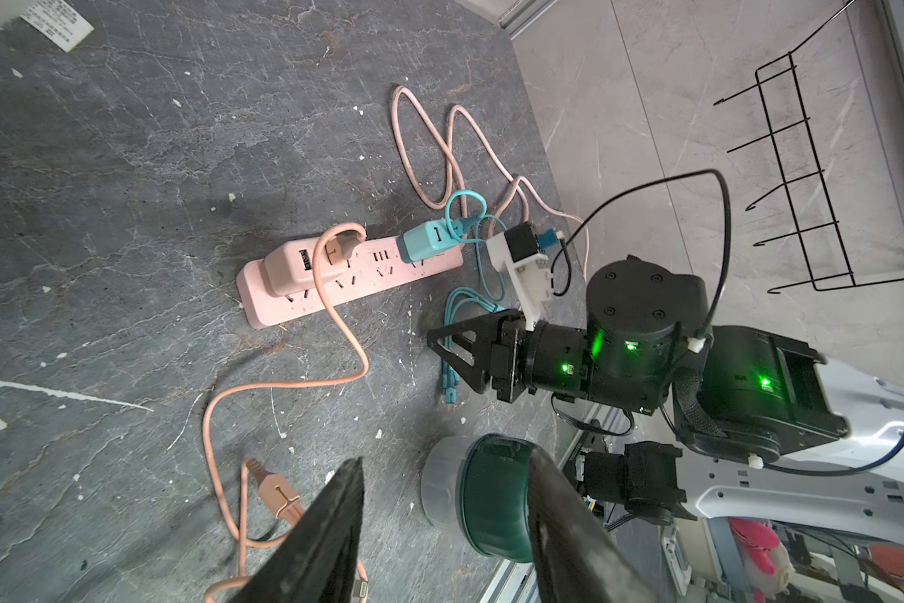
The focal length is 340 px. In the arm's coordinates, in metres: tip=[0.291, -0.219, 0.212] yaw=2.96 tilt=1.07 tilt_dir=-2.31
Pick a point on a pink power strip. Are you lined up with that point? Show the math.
Pink power strip: at (377, 271)
Spot straight below the gripper: (242, 450)
Offset right in the image ~ 0.074 m
Offset up in the image ~ 0.136 m
Image right, in the arm's axes = (cos(yaw), sin(yaw)) = (cos(2.96), sin(2.96)) = (-0.984, 0.181)
Image up, in the arm's axes = (-sin(yaw), cos(yaw)) = (-0.181, -0.984)
Move = offset right * image right + offset up * image up = 0.074 * (-0.984, 0.181) + 0.136 * (-0.181, -0.984) = (-0.097, -0.120) m
Goal = tip + move = (0.291, -0.219) + (-0.097, -0.120) = (0.194, -0.339) m
Distance to move = sqrt((-0.097)**2 + (-0.120)**2) = 0.154 m
Lined up (within 0.02 m)? 0.154 >= 0.02, so no
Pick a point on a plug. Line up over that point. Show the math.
Plug: at (277, 493)
Spot straight below the gripper: (242, 450)
Offset right in the image ~ 0.011 m
Offset up in the image ~ -0.020 m
Image right, in the arm's axes = (cos(yaw), sin(yaw)) = (cos(2.96), sin(2.96)) = (-0.984, 0.181)
Image up, in the arm's axes = (-sin(yaw), cos(yaw)) = (-0.181, -0.984)
Move = offset right * image right + offset up * image up = 0.011 * (-0.984, 0.181) + (-0.020) * (-0.181, -0.984) = (-0.007, 0.022) m
Goal = tip + move = (0.291, -0.219) + (-0.007, 0.022) = (0.284, -0.197) m
Distance to move = sqrt((-0.007)**2 + 0.022**2) = 0.023 m
Lined up to begin with (within 0.02 m)? 0.023 >= 0.02, so no
